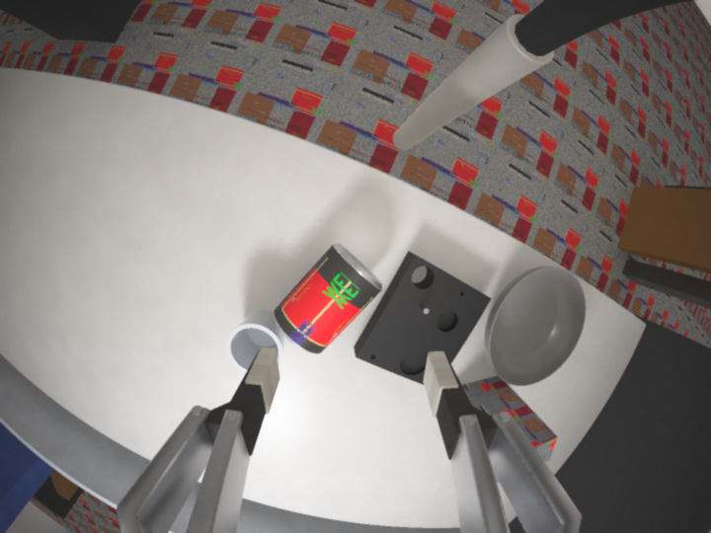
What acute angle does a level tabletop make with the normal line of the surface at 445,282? roughly 90°
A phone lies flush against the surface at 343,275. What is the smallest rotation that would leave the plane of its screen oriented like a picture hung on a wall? roughly 71°
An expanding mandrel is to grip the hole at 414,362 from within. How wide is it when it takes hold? roughly 4 centimetres
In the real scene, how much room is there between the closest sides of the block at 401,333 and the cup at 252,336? roughly 9 centimetres
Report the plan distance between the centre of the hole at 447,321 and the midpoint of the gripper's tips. roughly 15 centimetres
